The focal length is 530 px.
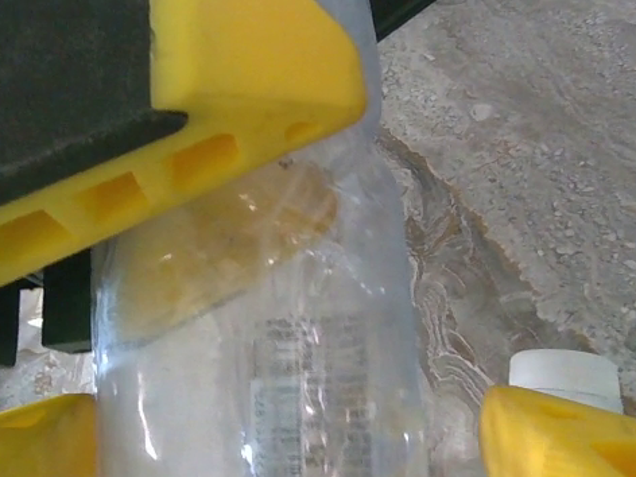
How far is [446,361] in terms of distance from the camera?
0.715ft

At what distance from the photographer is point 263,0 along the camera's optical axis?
67mm

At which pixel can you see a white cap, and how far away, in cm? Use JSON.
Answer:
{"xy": [563, 376], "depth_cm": 15.4}

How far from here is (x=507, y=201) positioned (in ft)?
0.76

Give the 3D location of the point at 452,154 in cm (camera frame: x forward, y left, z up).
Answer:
(25.6, -6.4, 4.1)

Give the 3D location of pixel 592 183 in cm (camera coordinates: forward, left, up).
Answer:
(21.6, -10.9, 2.2)

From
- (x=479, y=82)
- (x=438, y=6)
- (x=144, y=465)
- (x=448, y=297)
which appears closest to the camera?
(x=144, y=465)

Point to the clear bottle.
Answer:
[256,364]

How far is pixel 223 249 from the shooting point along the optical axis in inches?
3.23

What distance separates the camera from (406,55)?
299mm

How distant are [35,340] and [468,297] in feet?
1.01

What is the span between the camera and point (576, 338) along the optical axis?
0.20m

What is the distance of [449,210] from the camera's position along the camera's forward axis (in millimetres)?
245

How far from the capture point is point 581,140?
225 mm

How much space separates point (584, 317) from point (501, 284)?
3.2cm

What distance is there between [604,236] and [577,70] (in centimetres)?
8.2

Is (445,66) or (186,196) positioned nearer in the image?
(186,196)

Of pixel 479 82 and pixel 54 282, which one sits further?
pixel 479 82

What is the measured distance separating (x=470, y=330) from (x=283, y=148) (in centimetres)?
16.5
